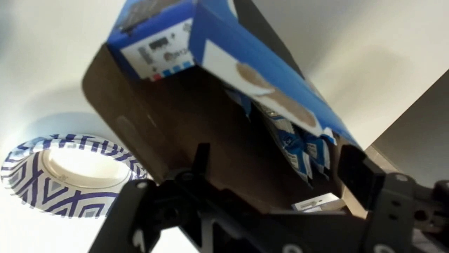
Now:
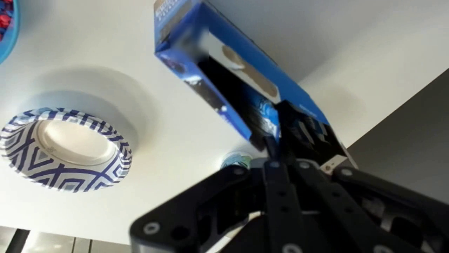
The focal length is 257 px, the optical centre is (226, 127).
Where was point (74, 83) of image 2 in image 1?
[65, 104]
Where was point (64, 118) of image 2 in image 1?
[60, 146]
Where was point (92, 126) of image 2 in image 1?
[93, 149]
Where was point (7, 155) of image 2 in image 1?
[16, 193]
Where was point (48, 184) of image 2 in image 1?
[67, 214]
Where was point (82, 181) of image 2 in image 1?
[101, 205]
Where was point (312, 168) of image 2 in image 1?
on the gripper
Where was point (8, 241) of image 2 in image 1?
out of view
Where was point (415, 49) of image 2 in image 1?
out of view
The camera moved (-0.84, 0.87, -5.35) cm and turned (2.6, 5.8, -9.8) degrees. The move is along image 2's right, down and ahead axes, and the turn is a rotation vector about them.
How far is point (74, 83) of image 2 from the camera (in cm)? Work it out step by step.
Same point in image 1: (65, 104)
Lens distortion: small
With the camera's turn undone = (65, 104) rotated by (-2.6, -5.8, 9.8) degrees = (33, 83)
Disparity in x = 33 - 74 = -41 px
Pixels from centre = 33 - 226 = -193 px
Depth = (focal length · move right - pixels from centre · move ahead) / disparity = (257 · (-0.84) - (-193) · (-5.35)) / (-41) = (-215.88 - 1032.55) / (-41) = -1248.43 / (-41) = 30.4 cm
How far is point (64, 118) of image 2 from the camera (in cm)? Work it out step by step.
Same point in image 1: (60, 146)
Lens distortion: small
With the camera's turn undone = (60, 146) rotated by (-2.6, -5.8, 9.8) degrees = (18, 126)
Disparity in x = 18 - 64 = -46 px
Pixels from centre = 18 - 226 = -208 px
Depth = (focal length · move right - pixels from centre · move ahead) / disparity = (257 · (-0.84) - (-208) · (-5.35)) / (-46) = (-215.88 - 1112.8) / (-46) = -1328.68 / (-46) = 28.9 cm
